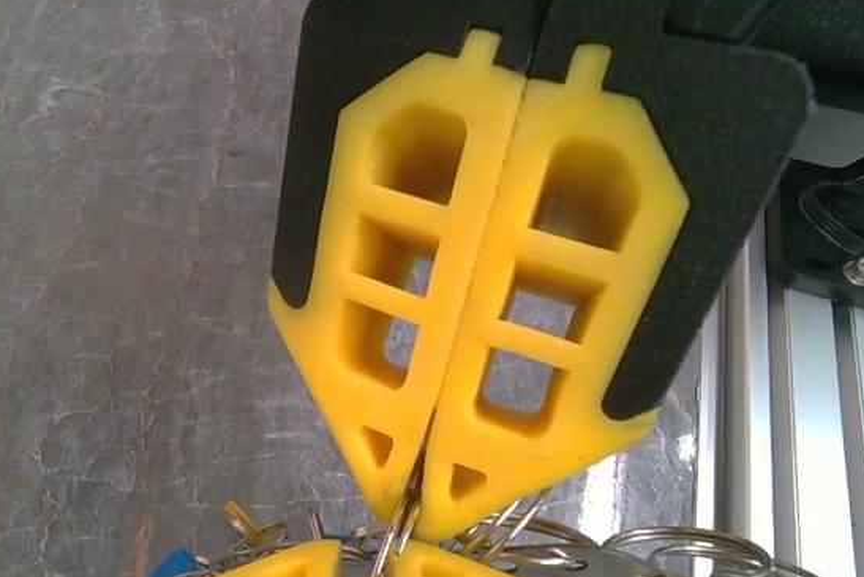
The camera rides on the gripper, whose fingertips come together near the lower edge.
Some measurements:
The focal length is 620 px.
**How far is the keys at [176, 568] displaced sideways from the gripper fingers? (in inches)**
Estimate: 2.5 inches to the left.

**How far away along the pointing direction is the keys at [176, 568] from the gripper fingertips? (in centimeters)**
I'd say 8.4 centimeters.

